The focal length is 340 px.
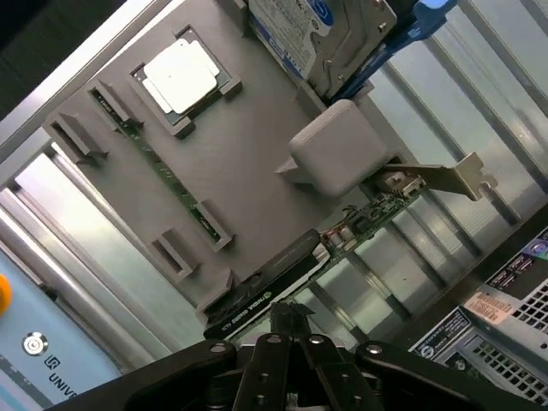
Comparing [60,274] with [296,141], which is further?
[60,274]

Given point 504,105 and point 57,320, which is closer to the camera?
point 57,320

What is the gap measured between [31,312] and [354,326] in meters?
0.246

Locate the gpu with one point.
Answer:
(271, 290)

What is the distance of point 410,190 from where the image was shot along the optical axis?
0.190 metres

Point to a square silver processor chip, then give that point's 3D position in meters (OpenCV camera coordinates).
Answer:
(185,74), at (-0.063, -0.096, 0.240)

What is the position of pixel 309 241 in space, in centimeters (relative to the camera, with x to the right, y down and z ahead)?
(2.3, 2.0, 21.2)

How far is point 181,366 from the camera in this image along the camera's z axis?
0.090 meters

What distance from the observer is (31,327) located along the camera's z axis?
9.38 inches

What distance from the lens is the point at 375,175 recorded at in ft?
0.777

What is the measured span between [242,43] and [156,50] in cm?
6.4

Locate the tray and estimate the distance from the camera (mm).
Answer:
(248, 205), 264 mm

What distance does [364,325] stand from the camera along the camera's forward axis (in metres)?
0.282

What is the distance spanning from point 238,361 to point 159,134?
201 millimetres

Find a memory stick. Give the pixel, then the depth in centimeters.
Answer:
(163, 167), 25.0 centimeters

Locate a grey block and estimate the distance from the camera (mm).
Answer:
(336,147), 124 mm

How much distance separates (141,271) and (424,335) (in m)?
0.232

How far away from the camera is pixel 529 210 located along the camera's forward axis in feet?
0.911

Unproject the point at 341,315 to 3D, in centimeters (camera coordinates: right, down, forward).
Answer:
(5.7, 8.9, 28.1)

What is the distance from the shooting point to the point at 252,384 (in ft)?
0.261

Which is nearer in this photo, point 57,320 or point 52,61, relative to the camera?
point 57,320

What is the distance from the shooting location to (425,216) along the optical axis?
0.910 ft
